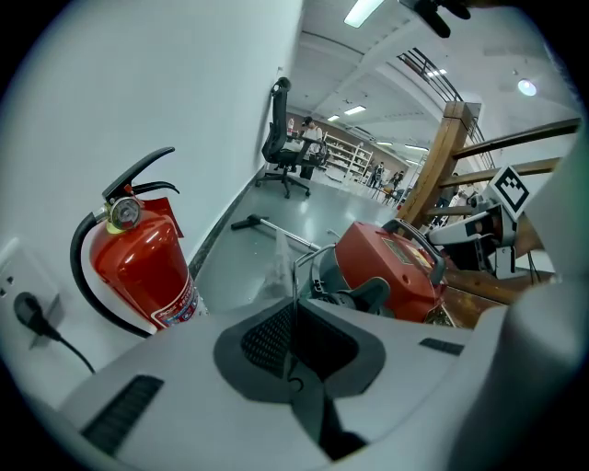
Operator: Along the viewing direction, how far away is point (225,115) (centimeters)? Format: JSON
Robot: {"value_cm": 42.5}
Operator: Would point (170,258) be farther from the viewpoint than point (363,178)? Format: JSON
Robot: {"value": false}
Operator: Is point (395,307) nearer to the point the photo was taken from than point (272,172)? Format: JSON
Robot: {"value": true}
Operator: Distance to point (340,228) exceeds distance to point (321,233) by how much (centimeters)? Format: JSON
Robot: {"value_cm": 16.8}
